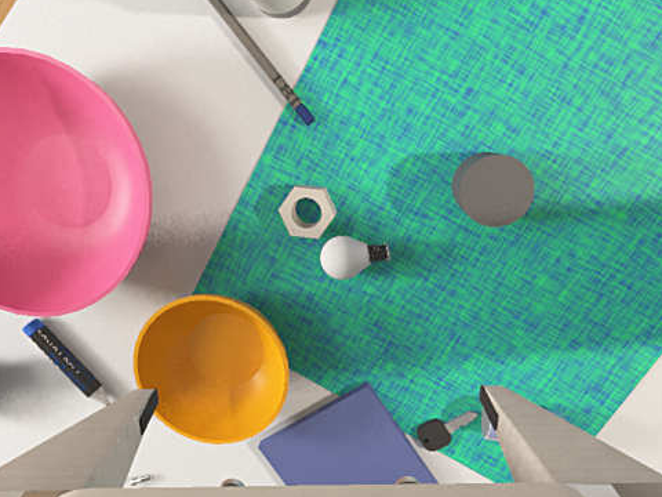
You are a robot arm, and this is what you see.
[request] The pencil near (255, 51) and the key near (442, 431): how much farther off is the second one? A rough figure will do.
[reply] around 49 mm
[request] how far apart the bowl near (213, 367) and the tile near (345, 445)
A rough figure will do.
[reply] around 113 mm
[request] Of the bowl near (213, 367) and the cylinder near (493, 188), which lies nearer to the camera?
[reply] the cylinder
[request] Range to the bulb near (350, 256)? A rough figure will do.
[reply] around 322 mm
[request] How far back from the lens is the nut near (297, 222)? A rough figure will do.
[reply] around 335 mm
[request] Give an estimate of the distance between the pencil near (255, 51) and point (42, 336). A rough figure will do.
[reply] around 261 mm
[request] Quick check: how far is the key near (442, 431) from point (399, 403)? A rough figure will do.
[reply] around 36 mm
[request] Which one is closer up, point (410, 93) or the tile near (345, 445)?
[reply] point (410, 93)
